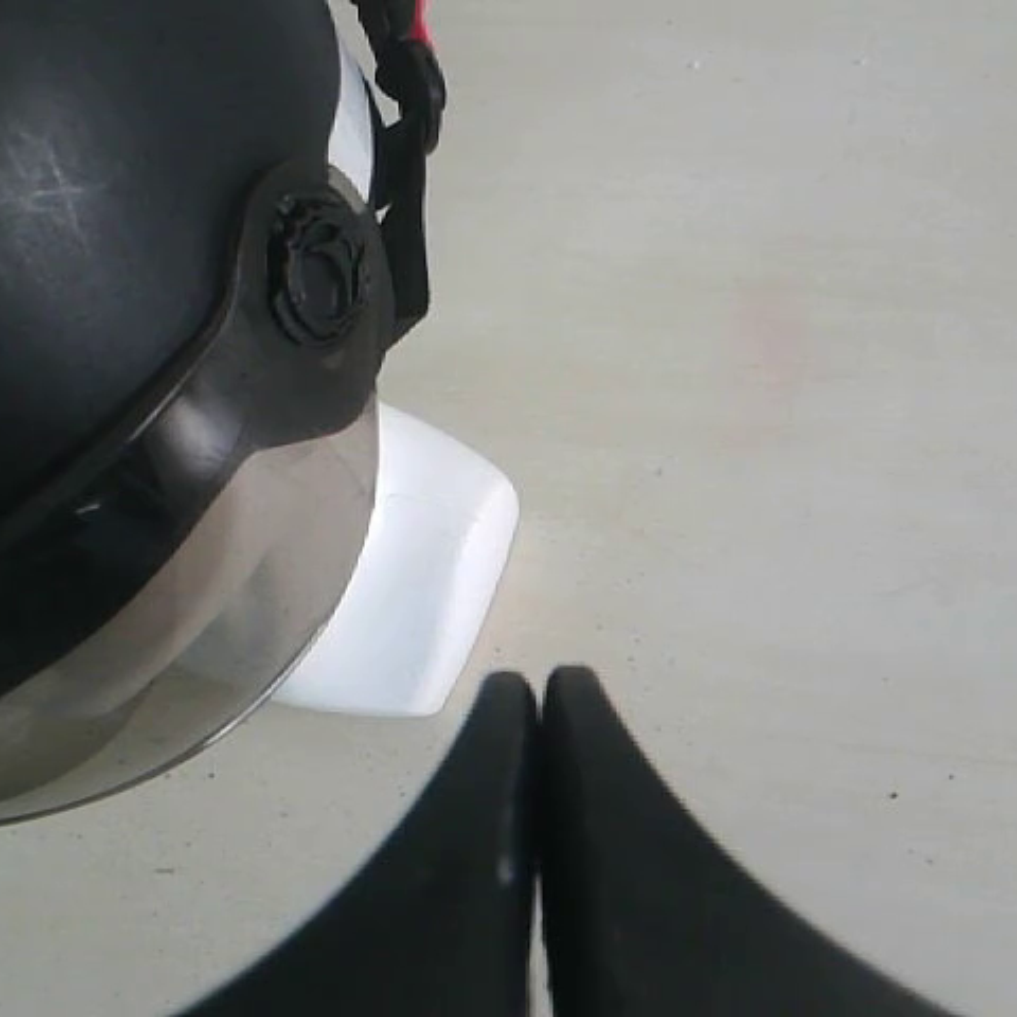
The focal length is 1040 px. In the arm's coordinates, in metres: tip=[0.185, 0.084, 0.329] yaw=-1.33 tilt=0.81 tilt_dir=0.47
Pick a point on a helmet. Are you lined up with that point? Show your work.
Helmet: pixel (58, 278)
Where the gripper would land if lowered vertically: (718, 886)
Offset right in the picture ≈ -0.090 m
Offset up in the picture ≈ 0.086 m
Picture right, in the arm's axes = (cos(yaw), sin(yaw)) = (cos(-1.33), sin(-1.33)) = (0.238, -0.971)
Picture up, in the arm's axes = (-sin(yaw), cos(yaw)) = (0.971, 0.238)
Move = offset right × picture right + offset up × picture up = -0.090 × (0.238, -0.971) + 0.086 × (0.971, 0.238) = (0.062, 0.108) m
New position = tip + move = (0.185, 0.084) + (0.062, 0.108) = (0.247, 0.192) m
Length of the move = √(0.062² + 0.108²) = 0.125 m
Lined up (within 0.02 m)? 0.125 ≥ 0.02, so no
